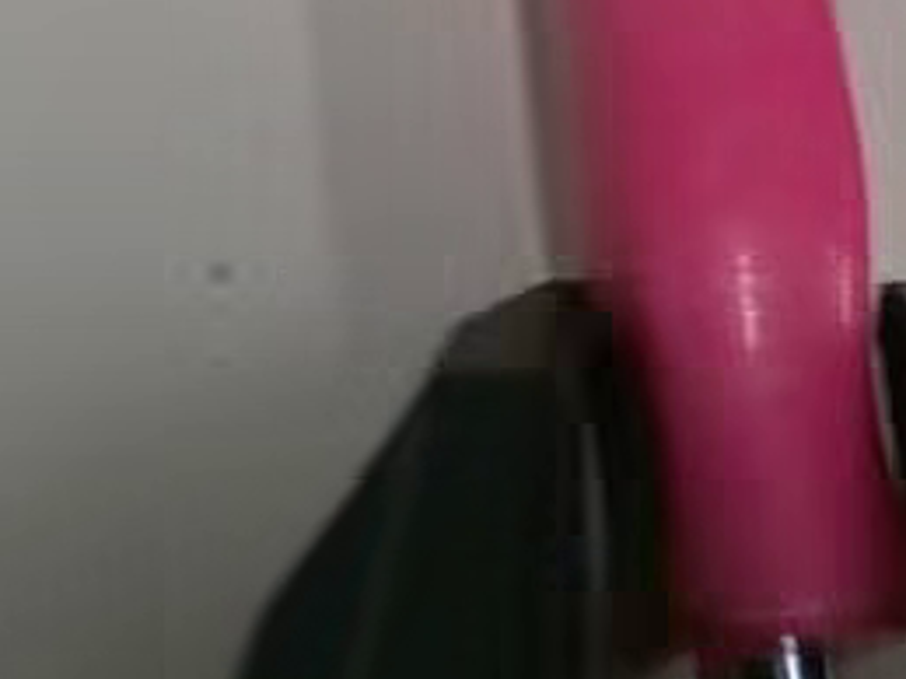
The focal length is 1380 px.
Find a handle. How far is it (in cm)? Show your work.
Position in the image: (725, 201)
Endpoints: (579, 142), (853, 102)
Apparent span = sqrt((853 - 579)^2 + (142 - 102)^2) = 277 px
Real span: about 2.0 cm
Depth = focal length * real span / apparent span = 1380 * 2.0 / 277 = 10.0 cm
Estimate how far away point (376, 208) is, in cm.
10.9
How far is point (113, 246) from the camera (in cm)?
10.5
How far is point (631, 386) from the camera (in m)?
0.094
